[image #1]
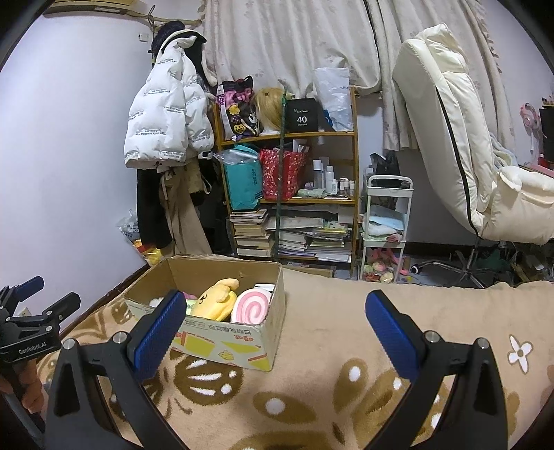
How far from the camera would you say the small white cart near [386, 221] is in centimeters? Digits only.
86.7
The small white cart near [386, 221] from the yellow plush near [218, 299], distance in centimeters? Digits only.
83.4
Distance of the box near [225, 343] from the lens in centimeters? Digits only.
25.2
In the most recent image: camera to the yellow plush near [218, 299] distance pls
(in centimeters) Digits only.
27.5
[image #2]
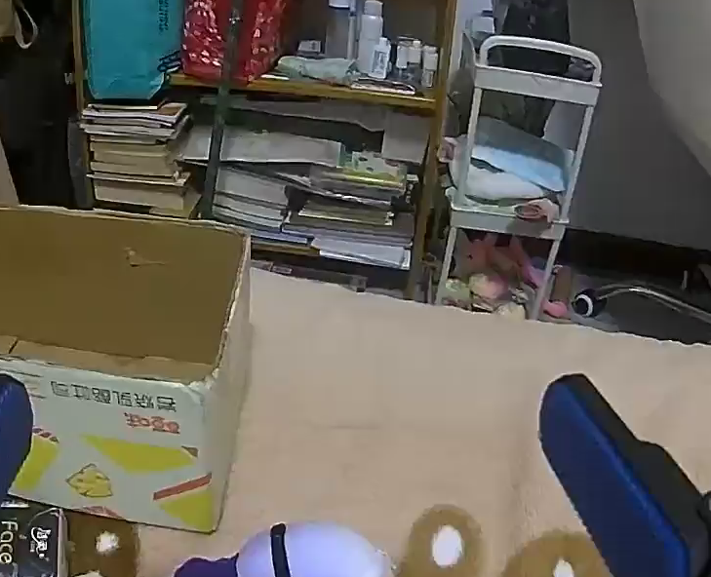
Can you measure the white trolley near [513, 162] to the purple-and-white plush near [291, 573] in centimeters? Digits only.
84.1
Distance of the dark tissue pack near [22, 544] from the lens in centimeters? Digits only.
25.4
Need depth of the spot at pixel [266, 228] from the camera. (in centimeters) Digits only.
116.3
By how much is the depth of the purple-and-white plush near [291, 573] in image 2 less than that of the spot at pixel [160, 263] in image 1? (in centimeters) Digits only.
14.0
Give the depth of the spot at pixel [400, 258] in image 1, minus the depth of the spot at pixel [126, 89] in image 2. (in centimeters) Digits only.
-13.6
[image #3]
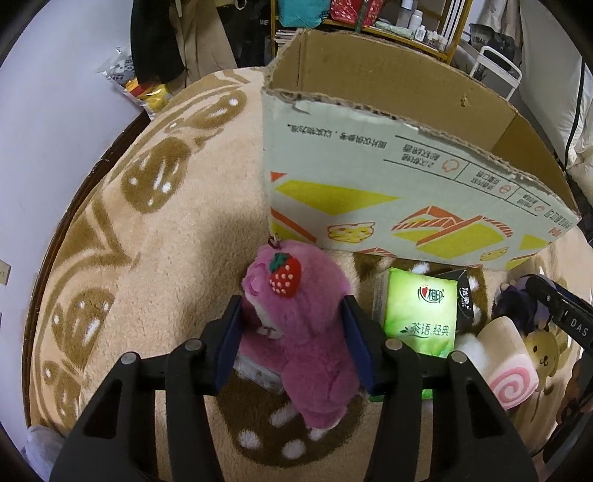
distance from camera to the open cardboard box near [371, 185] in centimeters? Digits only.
9.5
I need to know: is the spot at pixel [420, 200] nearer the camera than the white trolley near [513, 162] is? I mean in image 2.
no
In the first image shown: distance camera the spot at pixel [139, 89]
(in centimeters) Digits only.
98.6
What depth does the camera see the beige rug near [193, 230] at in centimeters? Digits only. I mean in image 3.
17.3
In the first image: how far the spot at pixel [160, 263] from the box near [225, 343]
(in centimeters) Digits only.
22.1
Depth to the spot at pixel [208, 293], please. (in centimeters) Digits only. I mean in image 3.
15.2
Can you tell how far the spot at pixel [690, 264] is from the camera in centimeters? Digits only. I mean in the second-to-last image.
138.3
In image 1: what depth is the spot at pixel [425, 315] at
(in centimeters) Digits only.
32.1
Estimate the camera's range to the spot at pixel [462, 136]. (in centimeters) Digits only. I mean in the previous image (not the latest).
100.7
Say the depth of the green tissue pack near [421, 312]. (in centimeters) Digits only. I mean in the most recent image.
10.7
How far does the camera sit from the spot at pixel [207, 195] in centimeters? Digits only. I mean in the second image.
98.3
